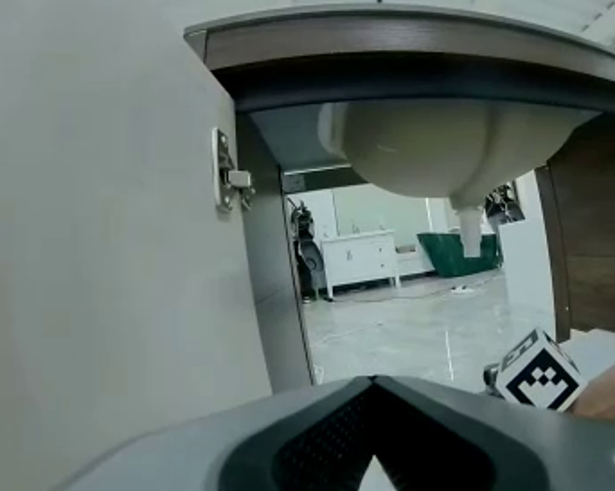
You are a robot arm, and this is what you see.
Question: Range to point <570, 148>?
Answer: About 45.7 centimetres from the camera.

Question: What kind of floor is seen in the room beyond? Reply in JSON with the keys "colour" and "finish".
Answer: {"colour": "white or pale grey", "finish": "shiny"}

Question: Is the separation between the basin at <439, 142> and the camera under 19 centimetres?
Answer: no

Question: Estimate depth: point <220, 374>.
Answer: Somewhere near 15.8 centimetres.

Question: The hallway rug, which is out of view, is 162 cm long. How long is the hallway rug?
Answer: 162 cm

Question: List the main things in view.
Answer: cabinet door, hinge, basin underside, white cabinet, green tub, cube with black-and-white markers, gripper

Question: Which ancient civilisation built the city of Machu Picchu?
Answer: The Inca built Machu Picchu.

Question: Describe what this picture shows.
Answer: A gripper is pointed into an open cabinet with the underside of a pale basin above, and through its open back there is a bright room with a white cabinet and a green tub.

